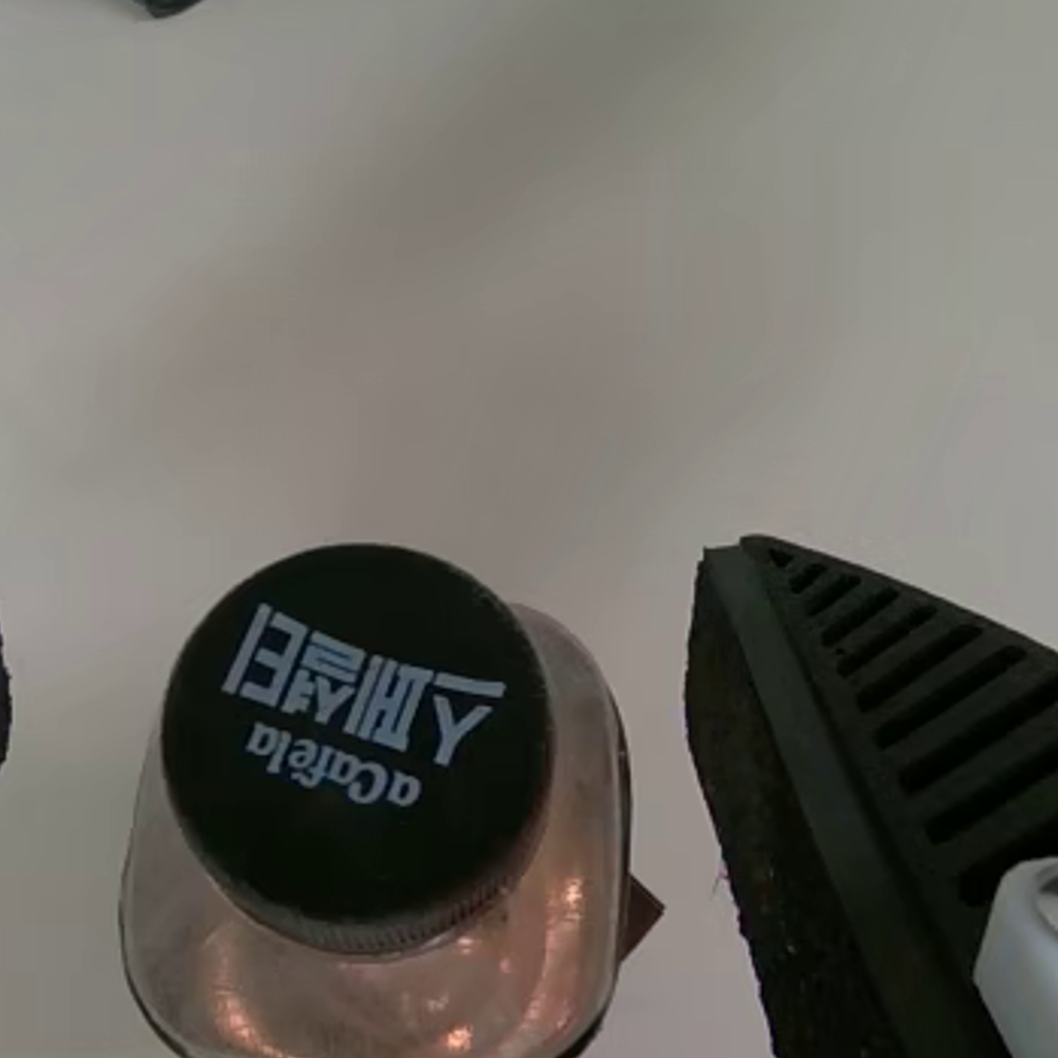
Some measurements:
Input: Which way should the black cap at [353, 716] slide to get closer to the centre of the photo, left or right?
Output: Right
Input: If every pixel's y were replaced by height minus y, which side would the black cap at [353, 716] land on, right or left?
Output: Left
